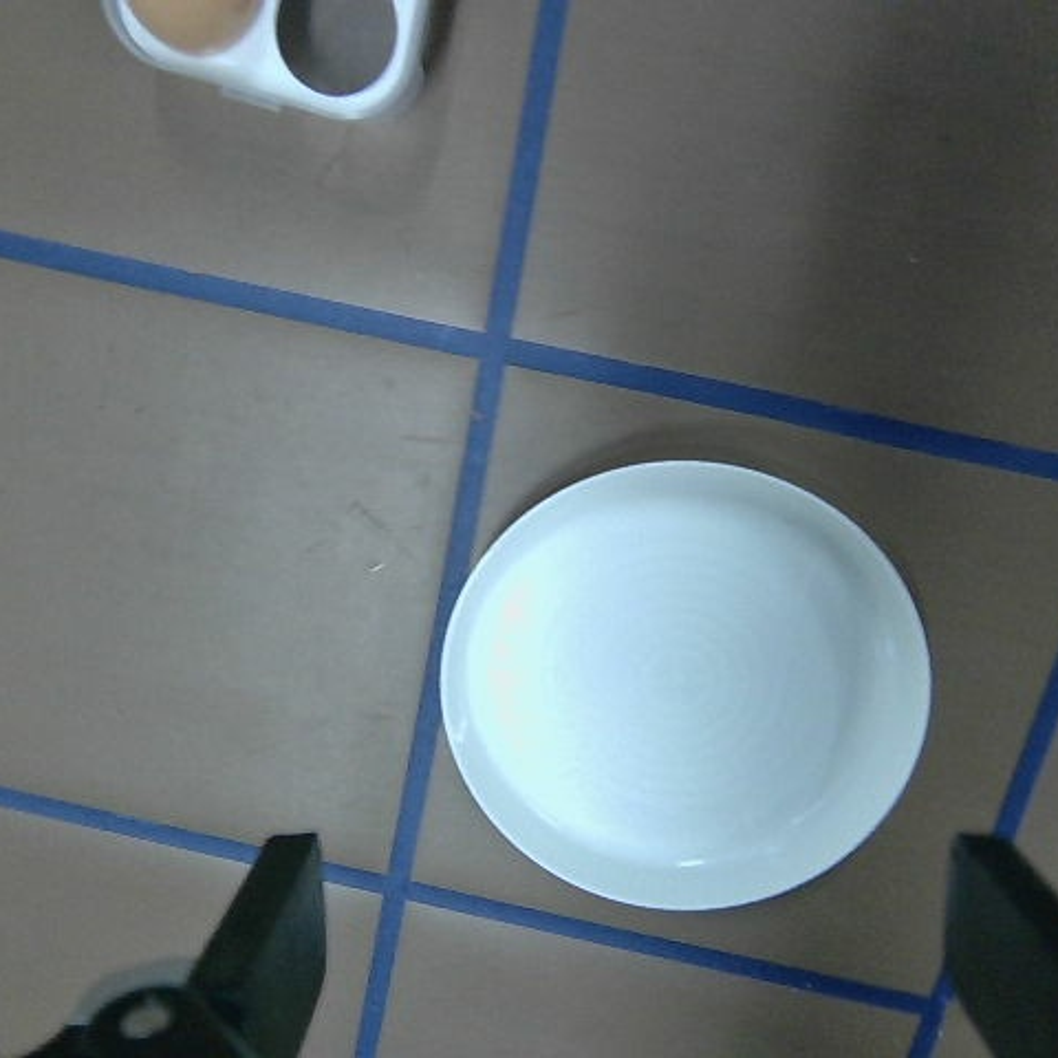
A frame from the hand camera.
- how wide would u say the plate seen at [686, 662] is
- 0.188 meters
